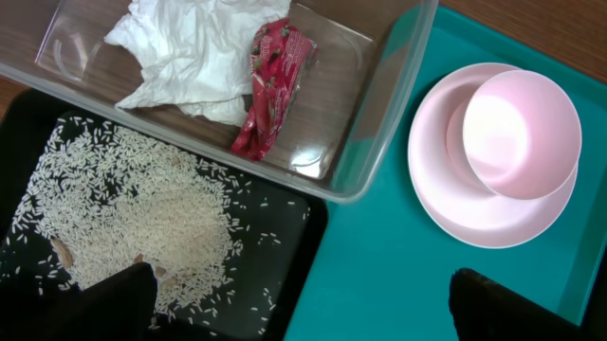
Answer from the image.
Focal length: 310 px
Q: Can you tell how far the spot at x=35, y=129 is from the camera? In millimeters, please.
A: 274 millimeters
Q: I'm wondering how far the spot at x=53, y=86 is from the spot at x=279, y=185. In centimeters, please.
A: 18.8 centimeters
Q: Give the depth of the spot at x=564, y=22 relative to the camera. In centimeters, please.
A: 34.9 centimeters
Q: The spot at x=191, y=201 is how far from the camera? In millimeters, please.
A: 289 millimeters
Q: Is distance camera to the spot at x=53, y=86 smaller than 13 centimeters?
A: no
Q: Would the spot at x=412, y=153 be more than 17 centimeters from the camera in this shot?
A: yes
